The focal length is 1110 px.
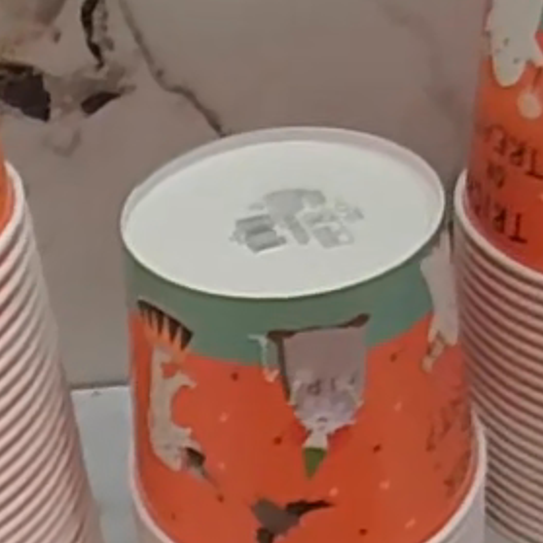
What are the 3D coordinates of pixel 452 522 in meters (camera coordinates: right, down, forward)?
(0.077, 0.107, 0.484)

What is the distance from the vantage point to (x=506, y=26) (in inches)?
17.63

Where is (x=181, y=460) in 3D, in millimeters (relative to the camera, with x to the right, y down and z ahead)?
(-36, 76, 450)

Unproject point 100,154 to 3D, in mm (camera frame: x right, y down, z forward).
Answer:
(-94, -64, 601)

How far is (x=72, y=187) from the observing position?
61.2cm

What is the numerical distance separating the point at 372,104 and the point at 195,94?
93 mm

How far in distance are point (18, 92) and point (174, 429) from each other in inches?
8.82

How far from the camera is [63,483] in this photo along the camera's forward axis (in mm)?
481

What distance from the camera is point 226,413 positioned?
42.7cm

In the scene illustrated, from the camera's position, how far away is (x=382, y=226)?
0.44 metres

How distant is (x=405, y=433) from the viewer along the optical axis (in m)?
0.44

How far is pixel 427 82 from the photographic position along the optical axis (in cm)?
57.0

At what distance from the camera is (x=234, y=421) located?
427 millimetres

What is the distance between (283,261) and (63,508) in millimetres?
155

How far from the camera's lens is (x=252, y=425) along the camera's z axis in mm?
426
